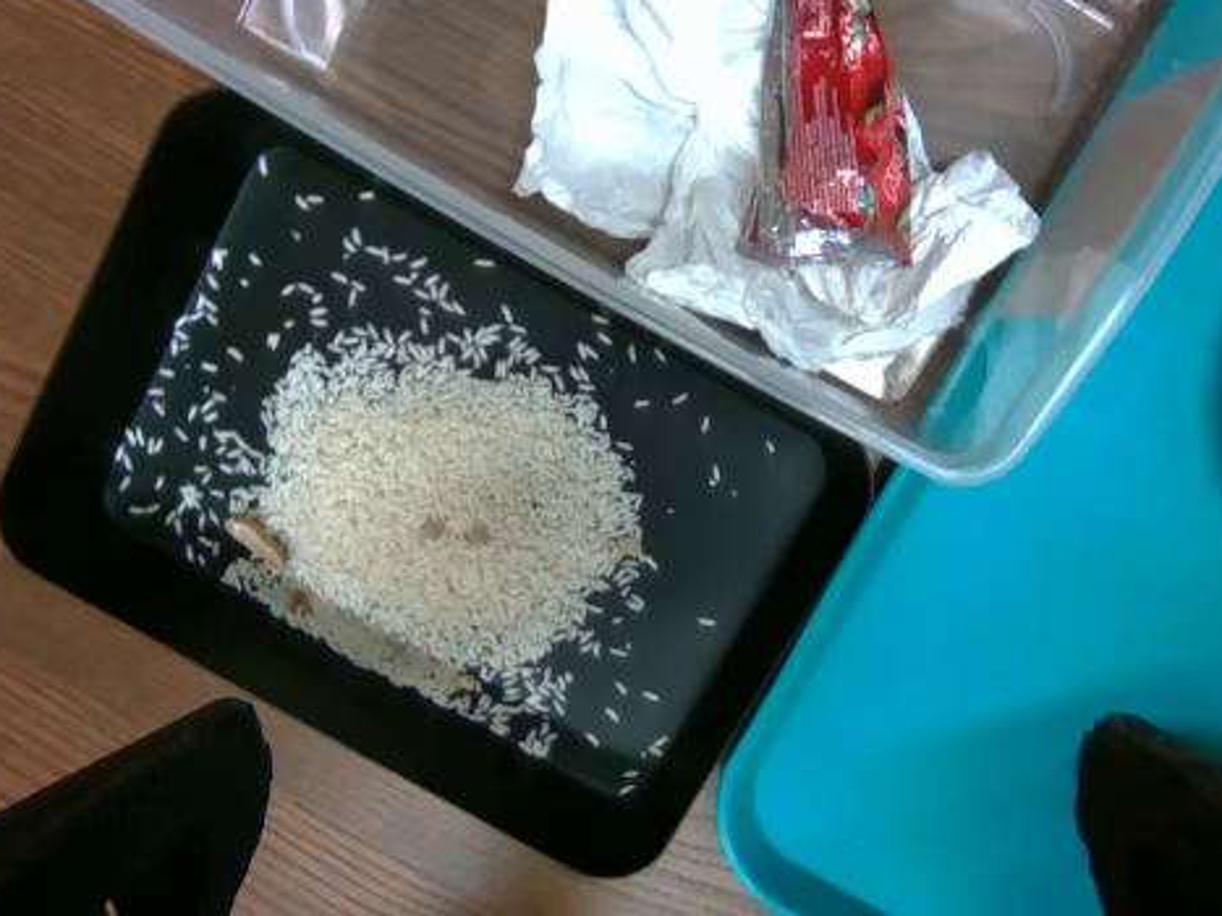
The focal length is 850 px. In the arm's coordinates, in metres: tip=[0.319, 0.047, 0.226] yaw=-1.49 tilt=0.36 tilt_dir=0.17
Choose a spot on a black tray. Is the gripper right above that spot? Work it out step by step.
Black tray: at (603, 833)
Going straight down, the gripper lands at: (696, 480)
Offset right in the image ≈ -0.034 m
Offset up in the image ≈ -0.138 m
Image right, in the arm's axes = (cos(yaw), sin(yaw)) = (cos(-1.49), sin(-1.49)) = (0.081, -0.997)
Image up, in the arm's axes = (-sin(yaw), cos(yaw)) = (0.997, 0.081)
Move = offset right × image right + offset up × image up = -0.034 × (0.081, -0.997) + (-0.138) × (0.997, 0.081) = (-0.140, 0.023) m
New position = tip + move = (0.319, 0.047) + (-0.140, 0.023) = (0.179, 0.070) m
Distance to move = √((-0.140)² + 0.023²) = 0.142 m
Lined up (within 0.02 m)? 0.142 ≥ 0.02, so no
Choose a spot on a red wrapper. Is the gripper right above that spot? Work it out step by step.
Red wrapper: at (836, 192)
Going straight down, the gripper lands at: (696, 480)
Offset right in the image ≈ 0.041 m
Offset up in the image ≈ 0.096 m
Image right, in the arm's axes = (cos(yaw), sin(yaw)) = (cos(-1.49), sin(-1.49)) = (0.081, -0.997)
Image up, in the arm's axes = (-sin(yaw), cos(yaw)) = (0.997, 0.081)
Move = offset right × image right + offset up × image up = 0.041 × (0.081, -0.997) + 0.096 × (0.997, 0.081) = (0.099, -0.033) m
New position = tip + move = (0.319, 0.047) + (0.099, -0.033) = (0.418, 0.014) m
Distance to move = √(0.099² + (-0.033)²) = 0.104 m
Lined up (within 0.02 m)? 0.104 ≥ 0.02, so no
